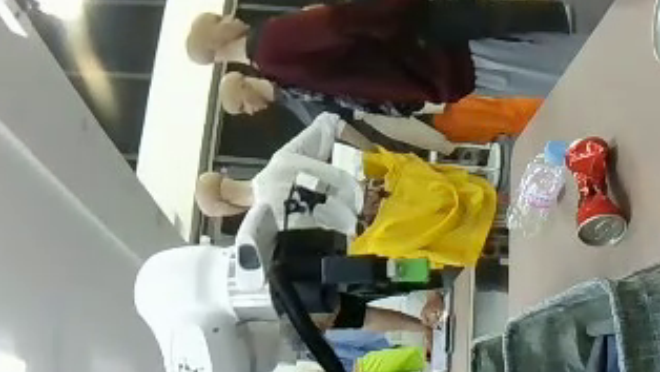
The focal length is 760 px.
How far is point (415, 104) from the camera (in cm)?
249.0
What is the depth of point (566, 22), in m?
2.39
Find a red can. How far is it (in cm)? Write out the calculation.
Location: (600, 223)
Endpoints: (587, 137), (606, 244)
Size in the image = √((606 - 587)² + (244 - 137)²) = 109 px
Real size ≈ 12.1 cm
Depth = focal length × real size / size in the image = 760 × 12.1 / 109 = 84.4 cm
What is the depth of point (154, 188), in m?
5.38
